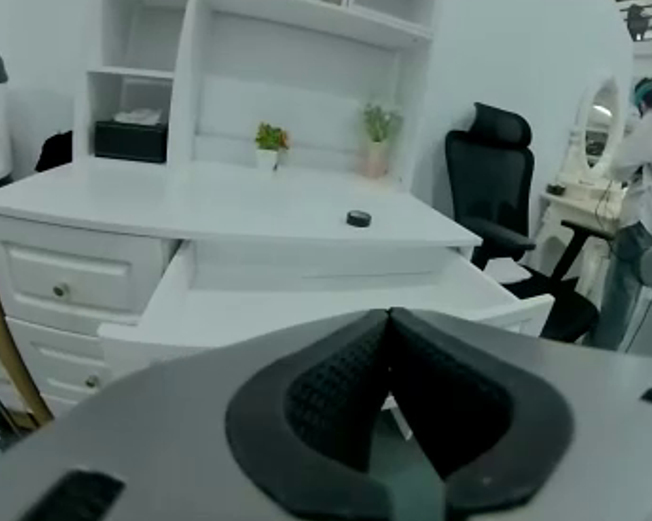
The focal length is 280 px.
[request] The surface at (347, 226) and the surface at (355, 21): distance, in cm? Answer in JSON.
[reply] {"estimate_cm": 62.3}
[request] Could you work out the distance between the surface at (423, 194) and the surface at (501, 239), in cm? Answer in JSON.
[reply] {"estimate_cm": 54.4}
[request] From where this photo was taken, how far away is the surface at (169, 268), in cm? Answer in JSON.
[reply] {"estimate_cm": 42.9}
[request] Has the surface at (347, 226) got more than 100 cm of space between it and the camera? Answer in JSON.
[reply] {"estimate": false}
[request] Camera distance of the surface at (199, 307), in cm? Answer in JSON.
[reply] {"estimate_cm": 48.3}
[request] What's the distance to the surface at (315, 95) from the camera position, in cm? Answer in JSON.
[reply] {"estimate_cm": 89.3}
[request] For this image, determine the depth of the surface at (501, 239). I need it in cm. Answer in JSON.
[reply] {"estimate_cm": 66.2}
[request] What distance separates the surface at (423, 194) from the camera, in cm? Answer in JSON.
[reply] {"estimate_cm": 114.9}
